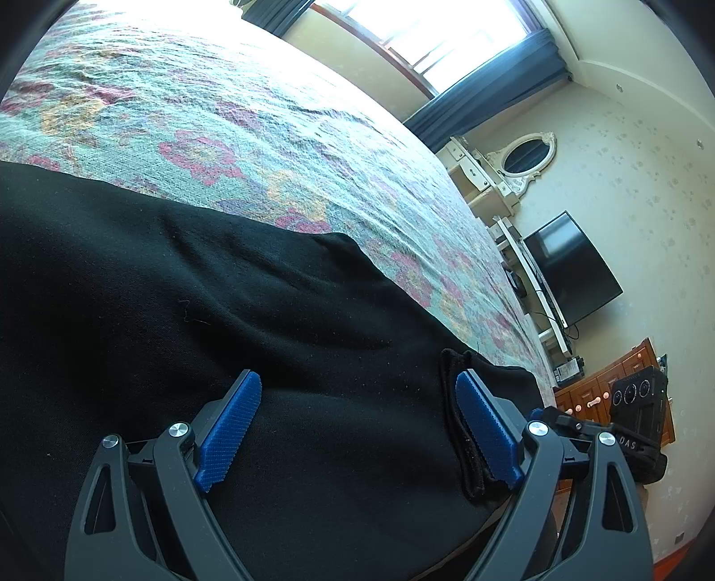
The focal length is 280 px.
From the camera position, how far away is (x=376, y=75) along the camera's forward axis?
2.222 m

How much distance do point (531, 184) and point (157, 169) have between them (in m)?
3.028

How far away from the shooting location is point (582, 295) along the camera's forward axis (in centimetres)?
143.4

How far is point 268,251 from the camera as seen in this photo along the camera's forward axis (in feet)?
0.514

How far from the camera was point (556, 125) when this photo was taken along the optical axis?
6.618ft

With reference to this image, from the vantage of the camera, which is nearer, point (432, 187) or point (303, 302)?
point (303, 302)

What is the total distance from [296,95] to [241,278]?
18.53 inches

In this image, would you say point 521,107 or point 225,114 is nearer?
point 225,114

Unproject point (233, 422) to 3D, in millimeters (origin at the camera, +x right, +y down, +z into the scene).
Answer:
(-42, 42, 79)

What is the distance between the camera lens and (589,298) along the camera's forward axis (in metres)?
1.378

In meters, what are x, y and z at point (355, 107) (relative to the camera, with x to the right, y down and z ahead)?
(-0.008, -0.602, 0.707)

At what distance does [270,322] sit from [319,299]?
0.125ft

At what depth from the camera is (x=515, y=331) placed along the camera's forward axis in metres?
0.618

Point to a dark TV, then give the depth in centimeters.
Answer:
(572, 268), 154.7 centimeters

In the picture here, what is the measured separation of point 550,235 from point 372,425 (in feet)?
7.673

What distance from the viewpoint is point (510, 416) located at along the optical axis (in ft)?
0.234

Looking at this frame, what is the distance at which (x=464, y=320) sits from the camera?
38.1 centimetres

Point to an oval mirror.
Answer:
(527, 157)

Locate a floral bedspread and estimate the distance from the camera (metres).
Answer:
[250,130], 0.243 metres
